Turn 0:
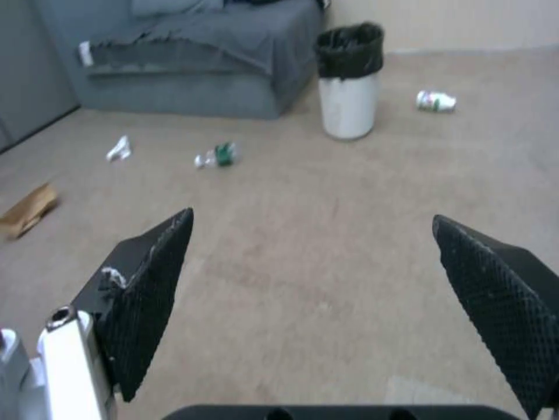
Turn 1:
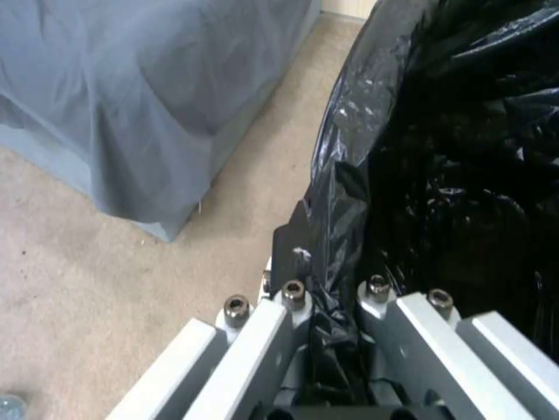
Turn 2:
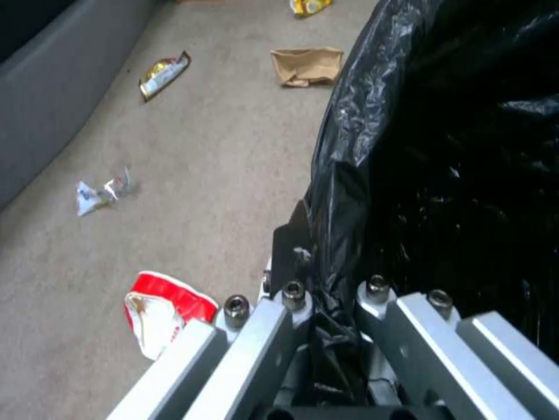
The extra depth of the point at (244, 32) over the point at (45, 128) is 33.0cm.
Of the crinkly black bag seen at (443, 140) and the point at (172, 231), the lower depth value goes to the crinkly black bag seen at (443, 140).
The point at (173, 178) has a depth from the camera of 70.7cm.
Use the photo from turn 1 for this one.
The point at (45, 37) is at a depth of 36.0cm.
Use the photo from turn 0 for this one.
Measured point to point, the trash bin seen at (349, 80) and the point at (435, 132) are 36.7cm apart.
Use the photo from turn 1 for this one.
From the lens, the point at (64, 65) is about 34.4cm away.
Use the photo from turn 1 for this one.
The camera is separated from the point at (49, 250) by 58.2cm.
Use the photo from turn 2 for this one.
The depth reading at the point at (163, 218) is 64.5cm.
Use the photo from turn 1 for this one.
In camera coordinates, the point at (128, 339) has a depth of 47.7cm.
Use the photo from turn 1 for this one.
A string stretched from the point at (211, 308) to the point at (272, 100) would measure 45.3cm.
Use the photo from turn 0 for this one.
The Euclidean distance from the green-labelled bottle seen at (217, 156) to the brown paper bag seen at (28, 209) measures 73.7cm.
